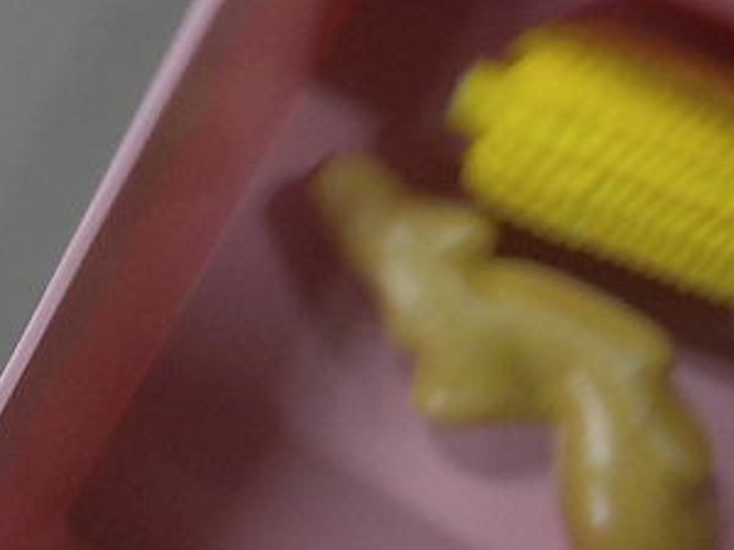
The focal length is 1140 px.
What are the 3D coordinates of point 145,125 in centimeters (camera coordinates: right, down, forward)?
(-4.4, -3.0, 22.5)

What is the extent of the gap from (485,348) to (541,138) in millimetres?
63

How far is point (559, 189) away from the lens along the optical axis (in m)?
0.266

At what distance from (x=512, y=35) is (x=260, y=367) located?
0.375ft

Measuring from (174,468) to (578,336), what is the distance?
0.399 ft

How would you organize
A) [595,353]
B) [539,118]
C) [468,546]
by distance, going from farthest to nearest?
[468,546] → [595,353] → [539,118]

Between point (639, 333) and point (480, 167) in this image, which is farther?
point (639, 333)

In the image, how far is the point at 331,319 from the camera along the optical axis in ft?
1.048

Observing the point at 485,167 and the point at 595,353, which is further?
the point at 595,353

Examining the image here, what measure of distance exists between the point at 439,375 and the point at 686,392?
0.209 feet

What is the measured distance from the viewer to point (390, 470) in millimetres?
324

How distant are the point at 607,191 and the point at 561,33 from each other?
0.040 meters

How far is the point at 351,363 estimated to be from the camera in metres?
0.320

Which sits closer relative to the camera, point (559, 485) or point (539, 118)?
point (539, 118)

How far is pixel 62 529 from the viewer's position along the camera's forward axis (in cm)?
33.4

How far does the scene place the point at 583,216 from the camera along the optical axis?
0.268m

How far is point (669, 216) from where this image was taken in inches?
10.36

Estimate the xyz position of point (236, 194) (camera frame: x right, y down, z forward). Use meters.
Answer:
(-0.036, -0.022, 0.311)

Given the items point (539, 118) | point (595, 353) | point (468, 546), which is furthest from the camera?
point (468, 546)

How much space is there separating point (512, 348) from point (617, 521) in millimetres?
51

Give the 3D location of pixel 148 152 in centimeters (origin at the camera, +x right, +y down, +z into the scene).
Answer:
(-4.5, -2.5, 23.2)

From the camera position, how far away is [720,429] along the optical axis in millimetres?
310

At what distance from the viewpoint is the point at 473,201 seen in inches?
12.16
